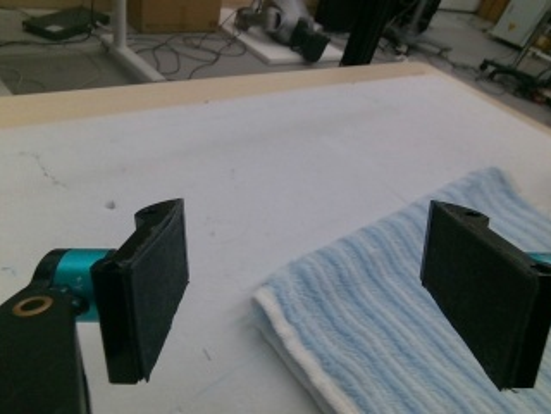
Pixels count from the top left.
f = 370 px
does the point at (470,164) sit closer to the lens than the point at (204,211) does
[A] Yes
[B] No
[B]
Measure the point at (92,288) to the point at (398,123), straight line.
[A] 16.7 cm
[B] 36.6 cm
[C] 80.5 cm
[B]
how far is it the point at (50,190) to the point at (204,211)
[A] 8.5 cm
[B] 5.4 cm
[A]
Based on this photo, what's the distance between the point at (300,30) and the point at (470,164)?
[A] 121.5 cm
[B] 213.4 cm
[B]
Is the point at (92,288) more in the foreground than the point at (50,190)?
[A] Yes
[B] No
[A]
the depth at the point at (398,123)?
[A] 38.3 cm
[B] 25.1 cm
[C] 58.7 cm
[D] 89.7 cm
[A]
